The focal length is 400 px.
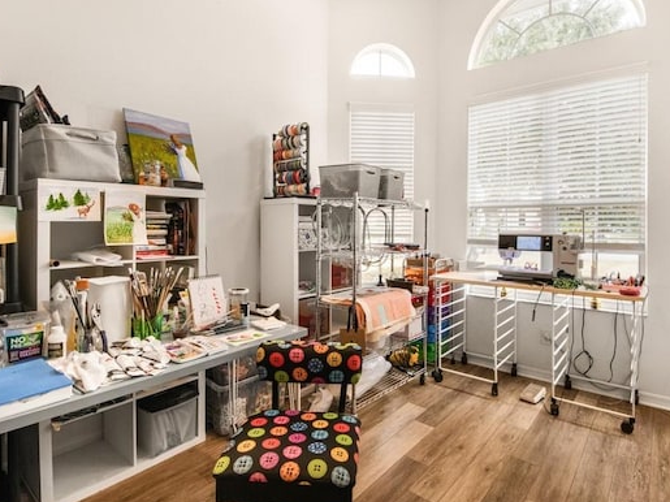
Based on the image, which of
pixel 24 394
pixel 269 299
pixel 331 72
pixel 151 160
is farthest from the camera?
pixel 331 72

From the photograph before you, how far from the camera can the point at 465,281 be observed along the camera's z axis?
2.82m

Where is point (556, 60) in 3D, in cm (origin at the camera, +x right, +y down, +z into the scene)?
(169, -146, 298)

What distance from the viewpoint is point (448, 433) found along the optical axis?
2.35m

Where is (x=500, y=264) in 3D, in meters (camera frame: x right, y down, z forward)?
(1.43, 0.12, 3.41)

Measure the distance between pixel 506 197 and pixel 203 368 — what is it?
8.89 ft

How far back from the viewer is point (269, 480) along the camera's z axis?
3.94 feet

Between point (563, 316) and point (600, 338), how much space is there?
28cm

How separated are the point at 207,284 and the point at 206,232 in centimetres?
59

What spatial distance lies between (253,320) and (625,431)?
231 cm

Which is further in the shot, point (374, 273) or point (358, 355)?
point (374, 273)

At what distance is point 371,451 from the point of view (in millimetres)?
2177

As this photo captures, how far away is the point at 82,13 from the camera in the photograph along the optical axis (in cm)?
218

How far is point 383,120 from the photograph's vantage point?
360 centimetres

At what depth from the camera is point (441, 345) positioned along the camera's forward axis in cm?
334

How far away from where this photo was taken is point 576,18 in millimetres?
2988

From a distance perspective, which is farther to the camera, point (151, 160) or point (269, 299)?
point (269, 299)

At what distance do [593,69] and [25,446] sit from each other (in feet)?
13.2

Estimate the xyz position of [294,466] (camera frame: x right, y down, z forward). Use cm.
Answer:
(-12, 65, 123)

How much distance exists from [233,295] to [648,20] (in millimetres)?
3258

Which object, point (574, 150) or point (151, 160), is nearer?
point (151, 160)

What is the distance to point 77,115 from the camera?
219 centimetres

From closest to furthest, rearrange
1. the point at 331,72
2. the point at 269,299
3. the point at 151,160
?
1. the point at 151,160
2. the point at 269,299
3. the point at 331,72
